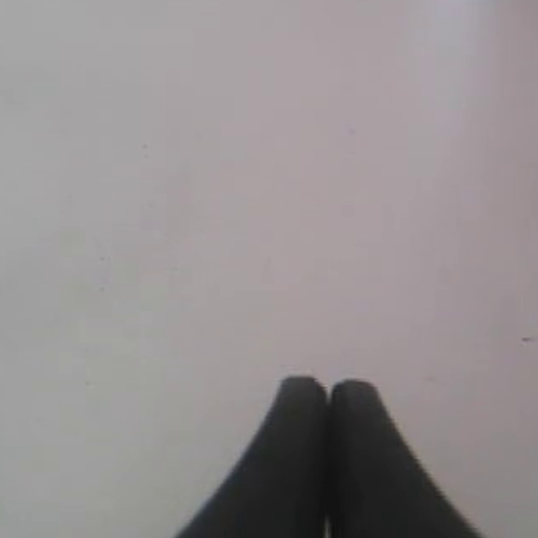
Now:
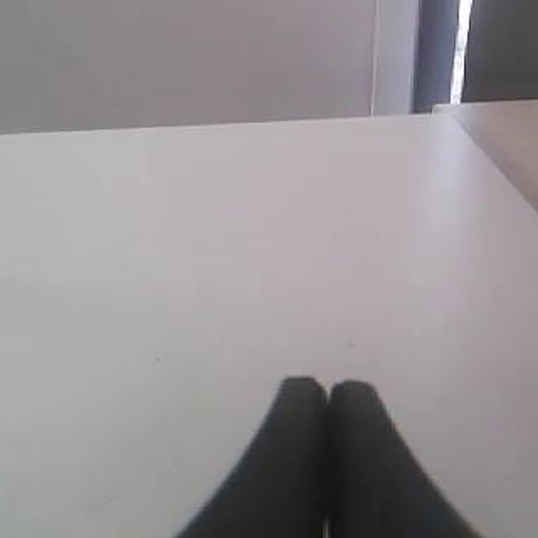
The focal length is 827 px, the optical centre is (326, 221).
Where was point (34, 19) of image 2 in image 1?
out of view
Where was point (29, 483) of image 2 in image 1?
[15, 274]
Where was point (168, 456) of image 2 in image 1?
[162, 247]
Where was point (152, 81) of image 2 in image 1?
out of view
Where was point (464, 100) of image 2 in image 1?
out of view
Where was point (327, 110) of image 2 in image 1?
out of view
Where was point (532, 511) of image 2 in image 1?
out of view
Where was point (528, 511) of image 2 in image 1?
out of view
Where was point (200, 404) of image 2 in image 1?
[194, 194]
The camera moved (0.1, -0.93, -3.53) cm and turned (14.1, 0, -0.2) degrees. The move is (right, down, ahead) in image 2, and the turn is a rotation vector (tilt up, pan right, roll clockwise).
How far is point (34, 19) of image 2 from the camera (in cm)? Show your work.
Same point in image 1: out of view, so can't triangulate
Estimated depth ≈ 96.2 cm
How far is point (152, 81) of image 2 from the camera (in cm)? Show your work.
Same point in image 1: out of view, so can't triangulate
Estimated depth ≈ 102.3 cm
